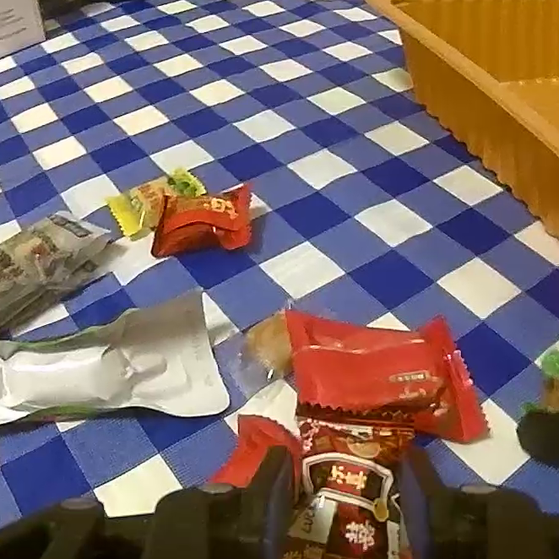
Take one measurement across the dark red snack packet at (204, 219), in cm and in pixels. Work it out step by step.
True size ≈ 4.2 cm
Endpoints: (158, 224), (249, 215)
Apparent size = √((249 − 158)² + (224 − 215)²) = 91 px
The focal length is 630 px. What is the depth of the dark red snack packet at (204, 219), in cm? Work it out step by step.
Distance from the camera = focal length × true size ÷ apparent size = 630 × 4.2 ÷ 91 = 29.1 cm
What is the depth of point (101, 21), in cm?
46.7
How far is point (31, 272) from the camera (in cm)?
24.2
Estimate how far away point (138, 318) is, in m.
0.222
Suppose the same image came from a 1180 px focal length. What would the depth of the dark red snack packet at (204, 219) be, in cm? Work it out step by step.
Distance from the camera = focal length × true size ÷ apparent size = 1180 × 4.2 ÷ 91 = 54.5 cm
